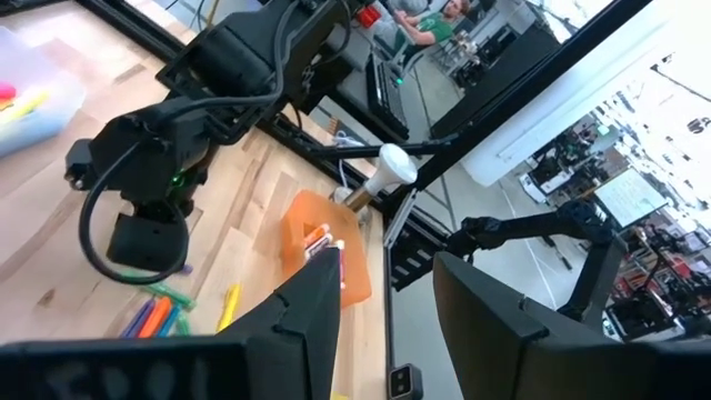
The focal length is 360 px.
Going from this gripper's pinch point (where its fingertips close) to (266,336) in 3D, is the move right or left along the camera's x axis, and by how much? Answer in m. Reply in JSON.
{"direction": "left", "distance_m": 0.025}

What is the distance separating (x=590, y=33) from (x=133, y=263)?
734 mm

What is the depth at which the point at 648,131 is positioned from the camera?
395.2cm

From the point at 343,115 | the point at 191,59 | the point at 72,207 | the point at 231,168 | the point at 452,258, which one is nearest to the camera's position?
the point at 452,258

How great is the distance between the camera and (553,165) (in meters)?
4.54

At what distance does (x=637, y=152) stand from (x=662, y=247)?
3.537 ft

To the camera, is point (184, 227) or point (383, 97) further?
point (383, 97)

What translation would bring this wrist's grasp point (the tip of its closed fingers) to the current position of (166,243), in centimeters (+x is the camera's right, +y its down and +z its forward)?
(-18.8, 1.8, 22.2)

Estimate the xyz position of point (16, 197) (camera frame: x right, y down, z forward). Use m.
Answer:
(-0.364, -0.007, 0.379)

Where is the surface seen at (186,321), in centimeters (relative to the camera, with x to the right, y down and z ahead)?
(-20.1, 13.7, 41.7)

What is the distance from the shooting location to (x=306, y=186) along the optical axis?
74.9 cm

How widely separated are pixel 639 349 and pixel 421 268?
108.4 centimetres

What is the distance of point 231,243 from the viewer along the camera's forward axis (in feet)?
1.74

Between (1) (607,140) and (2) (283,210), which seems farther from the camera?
(1) (607,140)

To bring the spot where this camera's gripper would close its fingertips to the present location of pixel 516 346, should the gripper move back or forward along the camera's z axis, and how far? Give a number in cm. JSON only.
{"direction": "back", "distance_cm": 4.7}

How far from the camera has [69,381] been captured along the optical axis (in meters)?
0.04

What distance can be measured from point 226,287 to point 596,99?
155.98 inches

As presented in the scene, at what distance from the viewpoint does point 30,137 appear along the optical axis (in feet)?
1.32

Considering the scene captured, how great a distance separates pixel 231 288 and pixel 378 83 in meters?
0.93

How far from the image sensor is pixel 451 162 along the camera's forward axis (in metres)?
0.79

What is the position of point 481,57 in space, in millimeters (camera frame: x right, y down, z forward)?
(1470, -1752, 4283)

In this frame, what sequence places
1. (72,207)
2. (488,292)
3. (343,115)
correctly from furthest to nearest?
(343,115) > (72,207) > (488,292)

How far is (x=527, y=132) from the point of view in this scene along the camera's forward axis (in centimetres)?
367.9

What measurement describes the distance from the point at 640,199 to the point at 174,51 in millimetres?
4658

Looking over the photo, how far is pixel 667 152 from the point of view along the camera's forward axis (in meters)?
3.88

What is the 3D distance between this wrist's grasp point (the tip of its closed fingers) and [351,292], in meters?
0.51

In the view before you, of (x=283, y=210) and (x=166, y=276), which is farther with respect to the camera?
(x=283, y=210)
